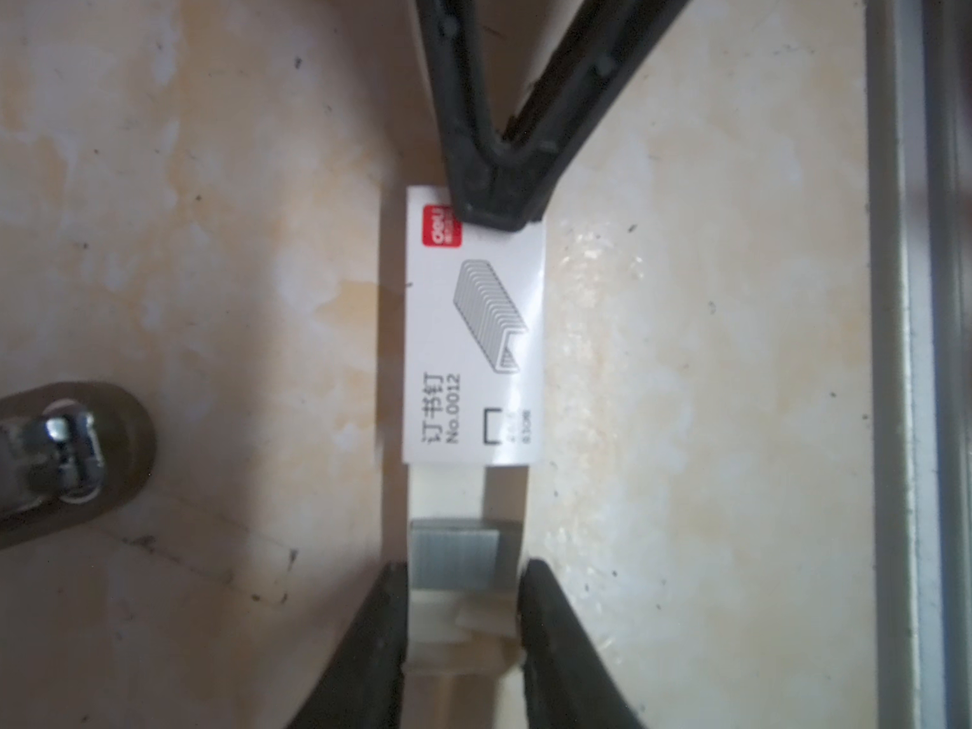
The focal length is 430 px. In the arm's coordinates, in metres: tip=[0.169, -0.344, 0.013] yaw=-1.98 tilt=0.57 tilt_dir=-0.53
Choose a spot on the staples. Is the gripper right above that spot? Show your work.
Staples: pixel (462, 555)
Going straight down, the gripper lands at: (460, 591)
Gap right in the picture ≈ -0.001 m
Gap up in the picture ≈ 0.009 m
Picture right, in the arm's axes = (cos(yaw), sin(yaw)) = (cos(-1.98), sin(-1.98)) = (-0.398, -0.917)
Picture up, in the arm's axes = (-sin(yaw), cos(yaw)) = (0.917, -0.398)
Move = gap right × picture right + gap up × picture up = -0.001 × (-0.398, -0.917) + 0.009 × (0.917, -0.398) = (0.009, -0.003) m
New position = tip + move = (0.169, -0.344) + (0.009, -0.003) = (0.178, -0.347) m
Length of the move = √(0.009² + (-0.003)²) = 0.009 m
Lined up (within 0.02 m)? 0.009 < 0.02, so yes
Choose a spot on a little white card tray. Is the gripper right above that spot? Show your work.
Little white card tray: pixel (443, 494)
Going straight down, the gripper lands at: (460, 591)
Gap right in the picture ≈ -0.005 m
Gap up in the picture ≈ 0.021 m
Picture right, in the arm's axes = (cos(yaw), sin(yaw)) = (cos(-1.98), sin(-1.98)) = (-0.398, -0.917)
Picture up, in the arm's axes = (-sin(yaw), cos(yaw)) = (0.917, -0.398)
Move = gap right × picture right + gap up × picture up = -0.005 × (-0.398, -0.917) + 0.021 × (0.917, -0.398) = (0.021, -0.004) m
New position = tip + move = (0.169, -0.344) + (0.021, -0.004) = (0.190, -0.348) m
Length of the move = √(0.021² + (-0.004)²) = 0.021 m
Lined up (within 0.02 m)? 0.021 ≥ 0.02, so no
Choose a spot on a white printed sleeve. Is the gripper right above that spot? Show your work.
White printed sleeve: pixel (479, 329)
Going straight down, the gripper lands at: (460, 591)
Gap right in the picture ≈ 0.002 m
Gap up in the picture ≈ 0.052 m
Picture right, in the arm's axes = (cos(yaw), sin(yaw)) = (cos(-1.98), sin(-1.98)) = (-0.398, -0.917)
Picture up, in the arm's axes = (-sin(yaw), cos(yaw)) = (0.917, -0.398)
Move = gap right × picture right + gap up × picture up = 0.002 × (-0.398, -0.917) + 0.052 × (0.917, -0.398) = (0.047, -0.023) m
New position = tip + move = (0.169, -0.344) + (0.047, -0.023) = (0.216, -0.367) m
Length of the move = √(0.047² + (-0.023)²) = 0.052 m
Lined up (within 0.02 m)? 0.052 ≥ 0.02, so no
